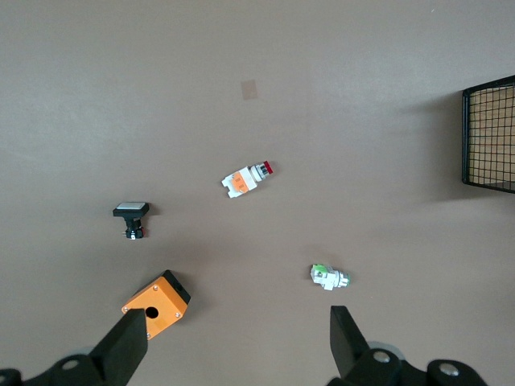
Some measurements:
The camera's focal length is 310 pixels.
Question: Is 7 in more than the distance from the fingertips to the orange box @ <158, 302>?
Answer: No

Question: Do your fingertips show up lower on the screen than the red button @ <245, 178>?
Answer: Yes

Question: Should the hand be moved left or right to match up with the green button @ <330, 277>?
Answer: Right

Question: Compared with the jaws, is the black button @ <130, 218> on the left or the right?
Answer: Left

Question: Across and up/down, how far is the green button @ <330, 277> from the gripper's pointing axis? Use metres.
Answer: Right: 0.128 m / down: 0.106 m

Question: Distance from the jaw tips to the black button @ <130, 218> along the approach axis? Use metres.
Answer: 0.349 m

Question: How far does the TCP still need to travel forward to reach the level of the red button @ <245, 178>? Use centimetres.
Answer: 34.6 cm

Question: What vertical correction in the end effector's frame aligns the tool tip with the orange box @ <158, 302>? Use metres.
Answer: Down: 0.140 m

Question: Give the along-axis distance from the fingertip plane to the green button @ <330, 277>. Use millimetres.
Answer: 352 mm

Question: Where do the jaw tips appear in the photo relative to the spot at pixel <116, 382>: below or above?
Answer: Above

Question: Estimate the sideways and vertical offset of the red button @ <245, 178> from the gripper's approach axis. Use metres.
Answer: Left: 0.013 m / up: 0.062 m

